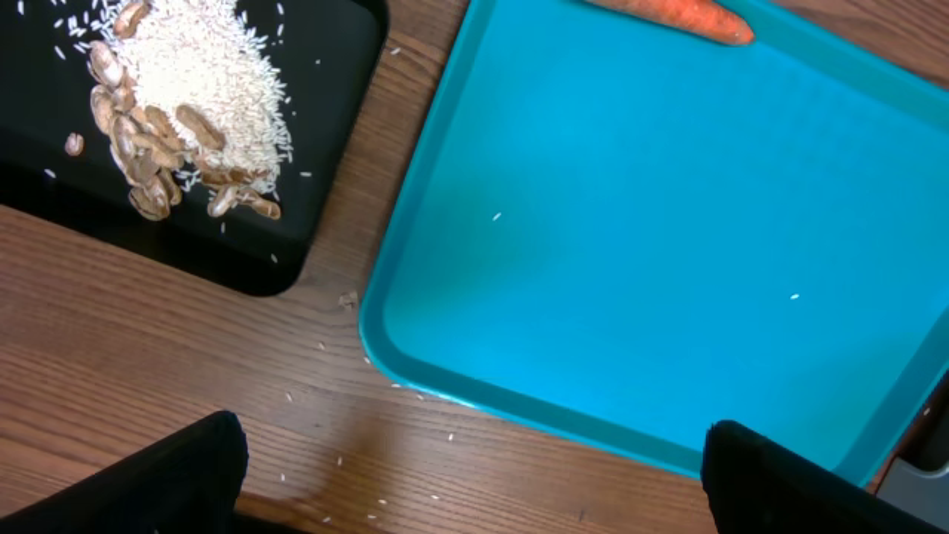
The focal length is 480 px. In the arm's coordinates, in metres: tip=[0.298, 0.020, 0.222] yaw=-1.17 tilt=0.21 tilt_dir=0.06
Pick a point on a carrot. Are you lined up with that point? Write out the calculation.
Carrot: at (727, 31)
Spot straight below the gripper: (450, 232)
Offset right in the picture ~ 0.160 m
Offset up in the picture ~ 0.121 m
Picture right, in the arm's axes = (cos(yaw), sin(yaw)) = (cos(-1.17), sin(-1.17)) = (0.390, -0.921)
Picture up, in the arm's axes = (-sin(yaw), cos(yaw)) = (0.921, 0.390)
Move = offset right * picture right + offset up * picture up = 0.160 * (0.390, -0.921) + 0.121 * (0.921, 0.390) = (0.174, -0.100) m
Goal = tip + move = (0.298, 0.020) + (0.174, -0.100) = (0.472, -0.080) m
Length of the move = sqrt(0.174**2 + (-0.100)**2) = 0.201 m
Lined up (within 0.02 m)? 0.201 >= 0.02, so no
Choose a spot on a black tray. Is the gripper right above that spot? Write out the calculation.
Black tray: at (334, 28)
Spot straight below the gripper: (450, 232)
Offset right in the picture ~ -0.067 m
Offset up in the picture ~ 0.119 m
Picture right, in the arm's axes = (cos(yaw), sin(yaw)) = (cos(-1.17), sin(-1.17)) = (0.390, -0.921)
Picture up, in the arm's axes = (-sin(yaw), cos(yaw)) = (0.921, 0.390)
Move = offset right * picture right + offset up * picture up = -0.067 * (0.390, -0.921) + 0.119 * (0.921, 0.390) = (0.083, 0.108) m
Goal = tip + move = (0.298, 0.020) + (0.083, 0.108) = (0.381, 0.128) m
Length of the move = sqrt(0.083**2 + 0.108**2) = 0.136 m
Lined up (within 0.02 m)? 0.136 >= 0.02, so no
